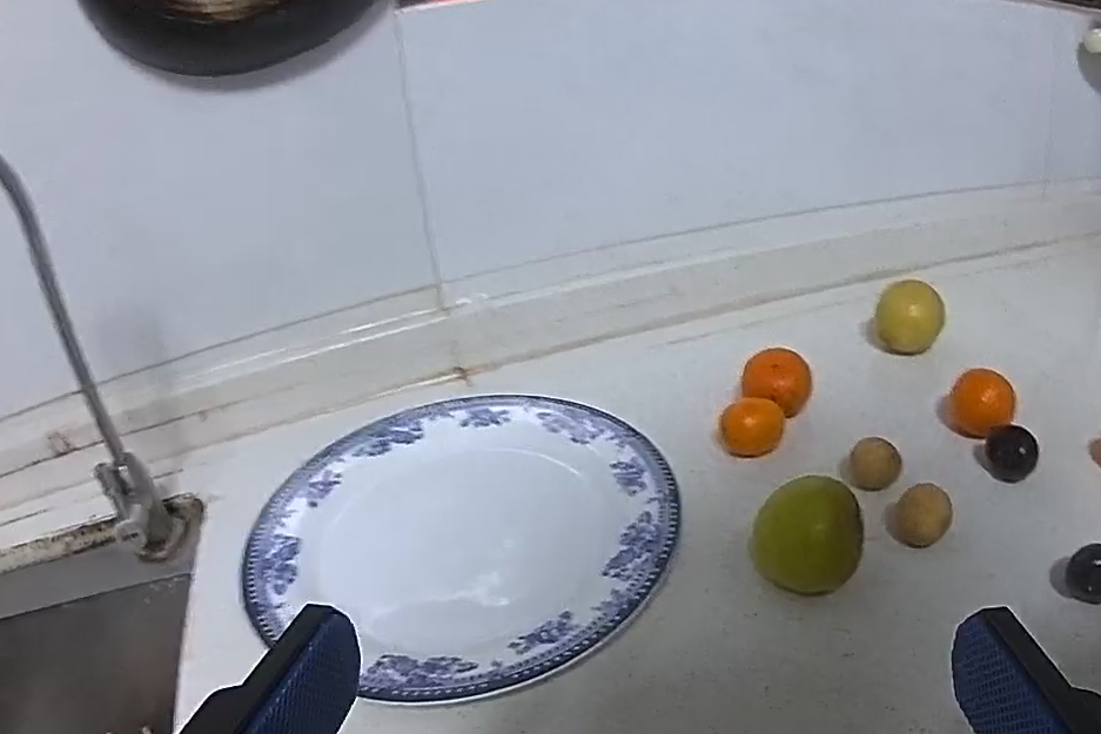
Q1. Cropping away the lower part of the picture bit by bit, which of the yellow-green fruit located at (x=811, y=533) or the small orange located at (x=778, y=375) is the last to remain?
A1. The small orange

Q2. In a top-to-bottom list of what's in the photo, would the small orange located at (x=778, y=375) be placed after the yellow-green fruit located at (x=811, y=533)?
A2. No

